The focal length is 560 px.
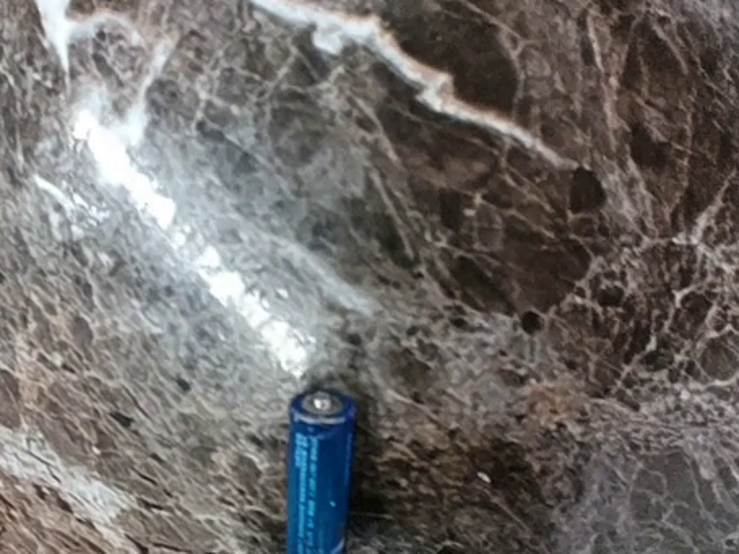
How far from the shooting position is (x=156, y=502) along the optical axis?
101mm

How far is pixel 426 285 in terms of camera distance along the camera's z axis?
8.1 cm

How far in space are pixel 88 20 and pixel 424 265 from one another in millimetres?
69

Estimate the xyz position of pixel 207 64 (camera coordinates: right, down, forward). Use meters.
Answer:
(-0.024, -0.033, 0.078)

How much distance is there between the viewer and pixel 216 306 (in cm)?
8.7

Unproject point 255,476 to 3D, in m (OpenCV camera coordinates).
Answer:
(-0.020, 0.036, 0.095)

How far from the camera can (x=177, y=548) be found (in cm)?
10.3

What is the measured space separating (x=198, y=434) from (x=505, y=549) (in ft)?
0.20

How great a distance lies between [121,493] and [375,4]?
10.3cm

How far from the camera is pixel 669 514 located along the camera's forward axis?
0.276 feet

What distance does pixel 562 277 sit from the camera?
0.256 ft

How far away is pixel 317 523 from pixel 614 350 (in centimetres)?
5.4

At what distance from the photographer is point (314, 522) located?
0.273 feet

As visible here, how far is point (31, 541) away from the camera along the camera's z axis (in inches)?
4.45

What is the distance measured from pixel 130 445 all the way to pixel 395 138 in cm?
7.5

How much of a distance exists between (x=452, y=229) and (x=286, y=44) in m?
0.04

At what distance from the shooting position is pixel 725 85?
67 mm

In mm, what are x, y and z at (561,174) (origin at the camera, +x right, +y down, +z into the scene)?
(27, -14, 74)
